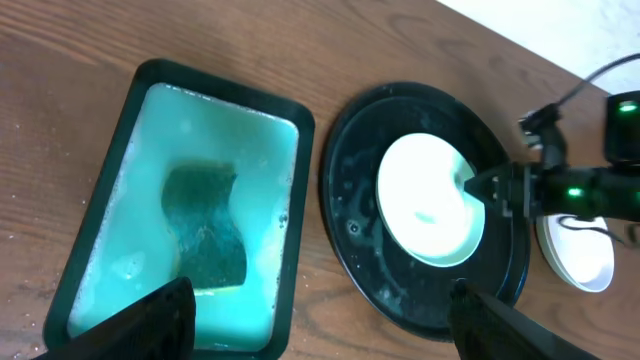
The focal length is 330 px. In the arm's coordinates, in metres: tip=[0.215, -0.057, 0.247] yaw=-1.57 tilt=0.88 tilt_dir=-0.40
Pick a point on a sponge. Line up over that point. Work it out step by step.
Sponge: at (204, 225)
Where the gripper would land: (208, 290)
Error right in the image ≈ -0.012 m
Error up in the image ≈ 0.063 m
Image right, in the arm's axes = (cos(yaw), sin(yaw)) = (cos(-1.57), sin(-1.57)) = (0.001, -1.000)
Image up, in the arm's axes = (-sin(yaw), cos(yaw)) = (1.000, 0.001)
Move = error right × image right + error up × image up = -0.012 × (0.001, -1.000) + 0.063 × (1.000, 0.001) = (0.063, 0.012) m
Target = tip + move = (0.215, -0.057) + (0.063, 0.012) = (0.278, -0.045) m
Distance to move = √(0.063² + 0.012²) = 0.064 m
Lined up to begin with (within 0.02 m)? 0.064 ≥ 0.02, so no
